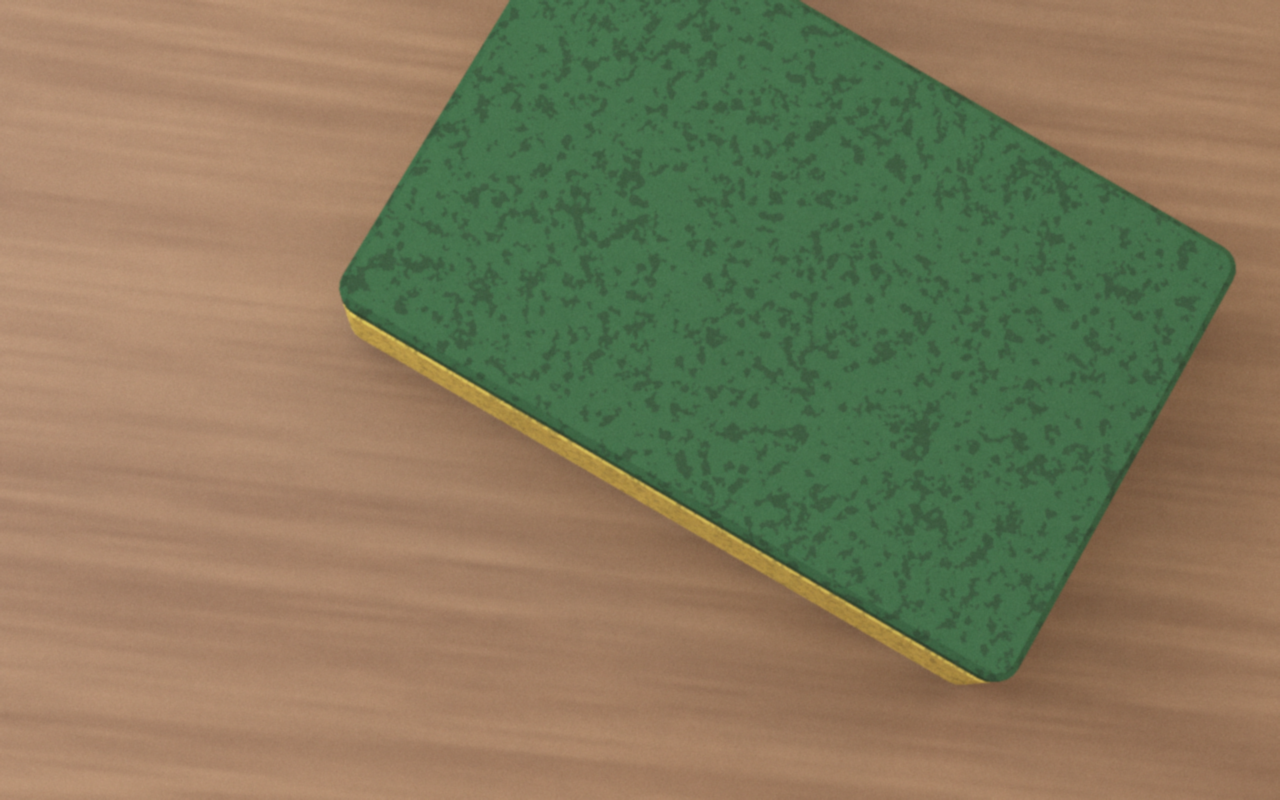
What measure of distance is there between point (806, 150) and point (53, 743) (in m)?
0.128

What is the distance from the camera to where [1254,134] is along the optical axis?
0.366 meters

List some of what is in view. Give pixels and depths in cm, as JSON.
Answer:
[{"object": "sponge", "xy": [793, 305], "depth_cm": 33.0}]

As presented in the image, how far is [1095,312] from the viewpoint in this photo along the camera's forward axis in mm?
332

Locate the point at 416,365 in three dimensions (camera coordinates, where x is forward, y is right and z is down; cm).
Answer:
(34.7, -3.0, -0.5)

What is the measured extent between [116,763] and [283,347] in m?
0.061

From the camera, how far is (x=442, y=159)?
1.082ft

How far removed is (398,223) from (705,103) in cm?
4.3

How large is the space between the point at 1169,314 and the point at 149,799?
150 millimetres

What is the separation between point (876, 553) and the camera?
0.327m

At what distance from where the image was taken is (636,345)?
1.077ft

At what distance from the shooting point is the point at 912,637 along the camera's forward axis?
328 millimetres

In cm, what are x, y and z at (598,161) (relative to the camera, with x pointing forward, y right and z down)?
(33.1, -0.5, -3.1)

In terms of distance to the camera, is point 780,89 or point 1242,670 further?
point 1242,670

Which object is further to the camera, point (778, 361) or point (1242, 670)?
point (1242, 670)

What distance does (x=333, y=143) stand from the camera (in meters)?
0.358

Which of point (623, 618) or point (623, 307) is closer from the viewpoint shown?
point (623, 307)

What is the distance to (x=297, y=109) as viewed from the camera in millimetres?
358
